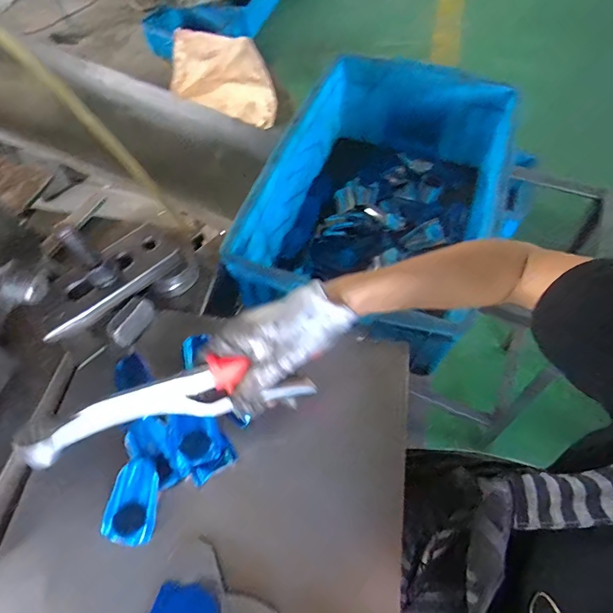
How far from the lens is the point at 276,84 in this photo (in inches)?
89.98

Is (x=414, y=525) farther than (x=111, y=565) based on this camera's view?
Yes

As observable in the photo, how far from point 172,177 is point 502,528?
1620 millimetres

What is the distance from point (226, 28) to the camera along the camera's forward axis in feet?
7.75

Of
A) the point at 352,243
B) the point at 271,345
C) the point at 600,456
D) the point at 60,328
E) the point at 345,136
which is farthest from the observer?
the point at 345,136

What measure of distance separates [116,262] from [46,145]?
1497mm

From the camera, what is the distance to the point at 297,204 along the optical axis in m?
0.68

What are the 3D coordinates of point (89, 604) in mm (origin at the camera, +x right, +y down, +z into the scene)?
(-191, 262, 354)

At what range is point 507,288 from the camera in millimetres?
333

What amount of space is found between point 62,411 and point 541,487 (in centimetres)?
43.2

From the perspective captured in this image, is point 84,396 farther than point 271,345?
Yes

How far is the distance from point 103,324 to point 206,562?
0.26m

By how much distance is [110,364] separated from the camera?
437mm

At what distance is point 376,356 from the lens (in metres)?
0.53

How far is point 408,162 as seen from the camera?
29.77 inches

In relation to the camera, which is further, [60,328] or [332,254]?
[332,254]

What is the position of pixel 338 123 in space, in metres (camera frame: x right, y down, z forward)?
(0.065, -0.367, 0.809)

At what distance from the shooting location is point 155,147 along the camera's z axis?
1560 millimetres

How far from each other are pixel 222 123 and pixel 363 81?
0.98 metres

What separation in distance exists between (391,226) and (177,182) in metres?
1.21

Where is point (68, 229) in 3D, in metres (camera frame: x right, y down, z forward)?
(-0.215, -0.069, 0.364)

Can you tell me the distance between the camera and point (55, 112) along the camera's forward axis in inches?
58.39

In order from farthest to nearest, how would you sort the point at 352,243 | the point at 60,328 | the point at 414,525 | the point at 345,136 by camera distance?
the point at 345,136 > the point at 352,243 > the point at 414,525 > the point at 60,328
